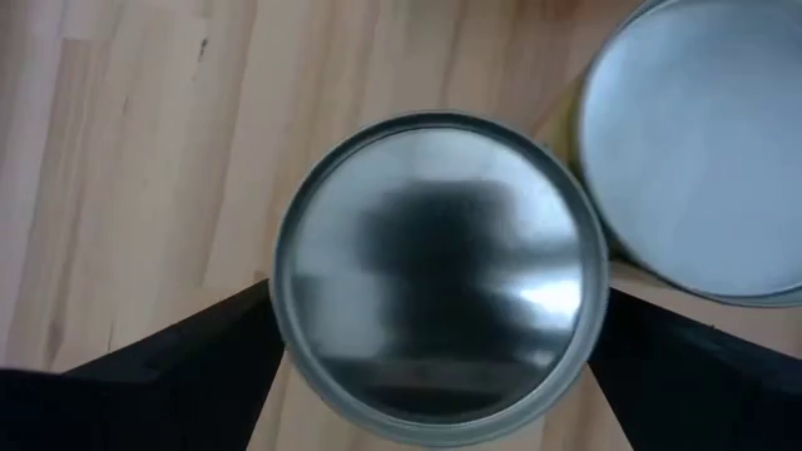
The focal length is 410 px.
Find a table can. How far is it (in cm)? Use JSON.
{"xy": [437, 269], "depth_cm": 7.7}
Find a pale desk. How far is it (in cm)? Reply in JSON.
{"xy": [124, 150], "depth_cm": 17.4}
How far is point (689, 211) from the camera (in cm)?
7.7
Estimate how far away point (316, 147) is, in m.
0.17
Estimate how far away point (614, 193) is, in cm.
7.8
